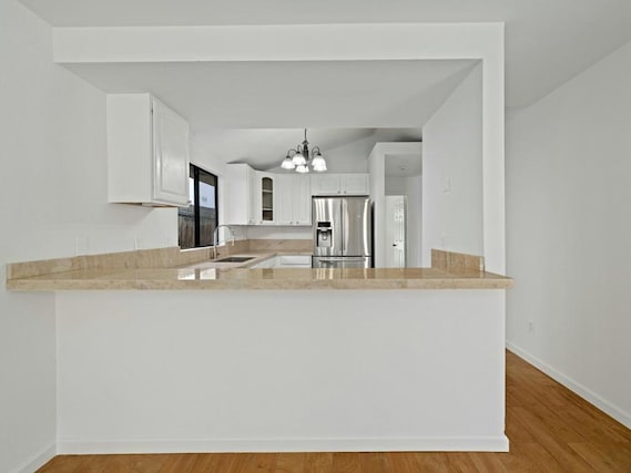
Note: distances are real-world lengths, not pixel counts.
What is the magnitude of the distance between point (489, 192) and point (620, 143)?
43.1 inches

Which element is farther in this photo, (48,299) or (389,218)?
(389,218)

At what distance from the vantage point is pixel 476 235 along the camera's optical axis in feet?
6.72

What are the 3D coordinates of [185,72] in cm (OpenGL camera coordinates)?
(-73, 92, -211)

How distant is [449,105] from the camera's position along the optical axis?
2429 mm

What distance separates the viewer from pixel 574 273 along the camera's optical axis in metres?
2.69

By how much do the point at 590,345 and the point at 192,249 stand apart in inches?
135

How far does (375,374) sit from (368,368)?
2.0 inches

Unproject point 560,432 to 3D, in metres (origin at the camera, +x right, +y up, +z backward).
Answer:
(1.44, -1.16, -2.13)

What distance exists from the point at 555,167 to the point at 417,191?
146 inches

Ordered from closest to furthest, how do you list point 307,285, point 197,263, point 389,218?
1. point 307,285
2. point 197,263
3. point 389,218

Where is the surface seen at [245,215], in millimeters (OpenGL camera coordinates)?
(-997, 302, -5355)

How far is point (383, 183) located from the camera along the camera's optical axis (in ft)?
17.2

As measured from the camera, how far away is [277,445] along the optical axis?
2000 mm

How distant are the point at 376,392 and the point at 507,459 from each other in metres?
0.74

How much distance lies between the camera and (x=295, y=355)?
201cm

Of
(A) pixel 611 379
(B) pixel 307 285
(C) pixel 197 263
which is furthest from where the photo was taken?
(C) pixel 197 263

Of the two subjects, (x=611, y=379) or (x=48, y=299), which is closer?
(x=48, y=299)

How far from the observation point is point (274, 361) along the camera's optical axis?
6.62 ft

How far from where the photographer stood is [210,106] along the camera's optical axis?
8.72 ft

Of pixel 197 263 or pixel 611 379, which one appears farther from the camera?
pixel 197 263

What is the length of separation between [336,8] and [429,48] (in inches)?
20.7

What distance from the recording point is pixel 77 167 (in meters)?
2.12
